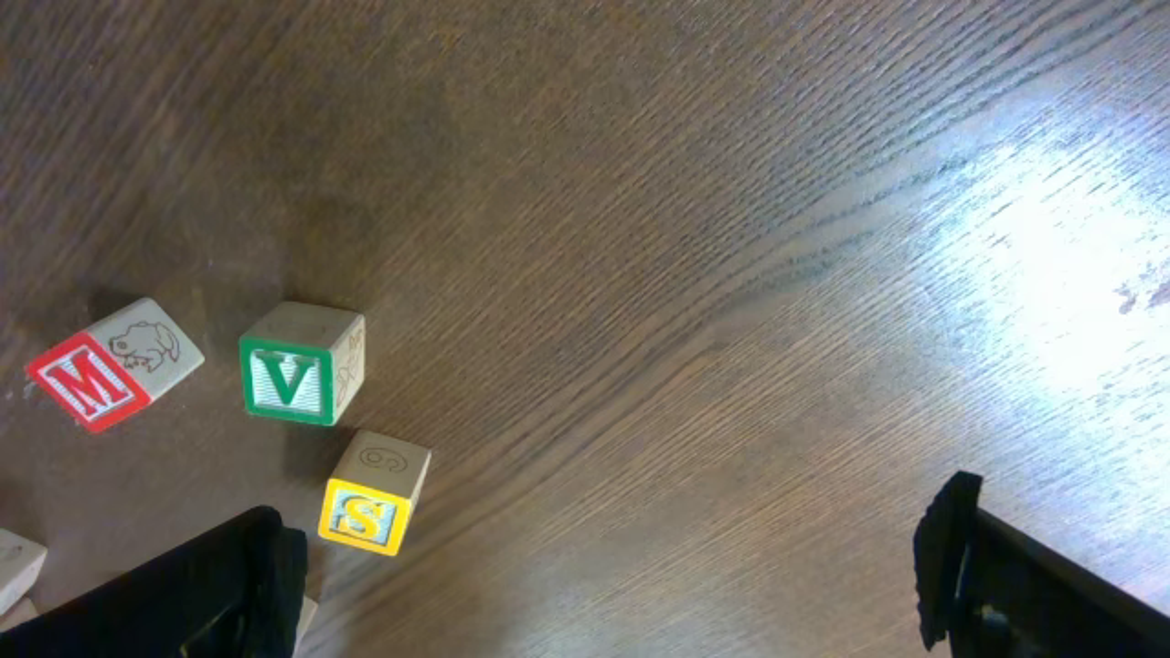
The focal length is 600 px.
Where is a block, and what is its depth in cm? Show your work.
Position in the image: (123, 362)
Endpoints: (92, 326), (142, 409)
Size in pixels = sqrt((142 - 92)**2 + (409 - 326)**2) = 97 px
Real size ~ 3.1 cm
Depth = focal length * real size / size in pixels = 600 * 3.1 / 97 = 19.2 cm
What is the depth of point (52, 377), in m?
0.19
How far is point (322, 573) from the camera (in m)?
0.27
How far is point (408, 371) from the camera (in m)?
0.23
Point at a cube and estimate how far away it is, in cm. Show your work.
Position in the image: (375, 483)
Endpoints: (355, 546), (389, 438)
Size in pixels = sqrt((389 - 355)**2 + (546 - 438)**2) = 113 px
Real size ~ 4.1 cm
Depth = focal length * real size / size in pixels = 600 * 4.1 / 113 = 21.8 cm
